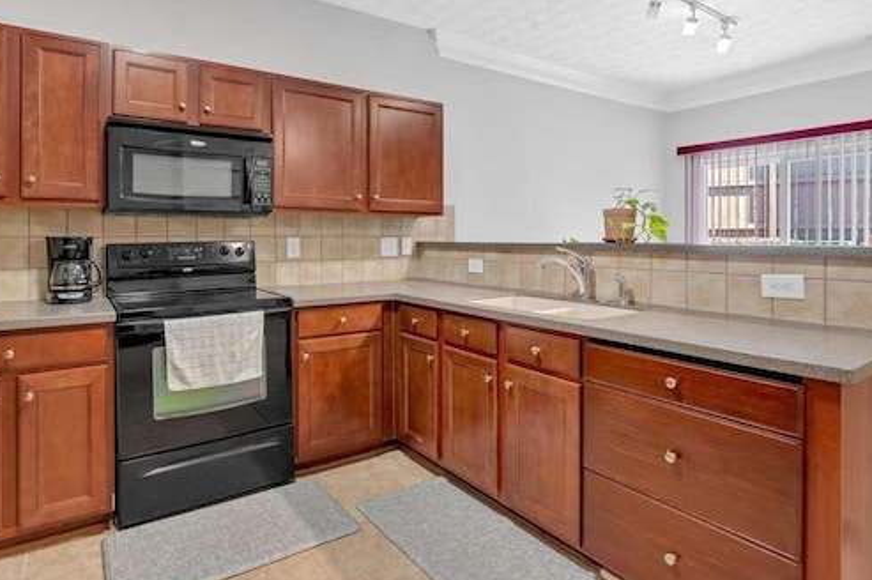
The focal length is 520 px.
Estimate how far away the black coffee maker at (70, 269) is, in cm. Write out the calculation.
Opposite edges: (73, 236), (73, 304)
Physical size: about 30.4 cm
Size in pixels = 304 - 236 = 68 px
Depth = focal length * physical size / size in pixels = 520 * 30.4 / 68 = 232.5 cm
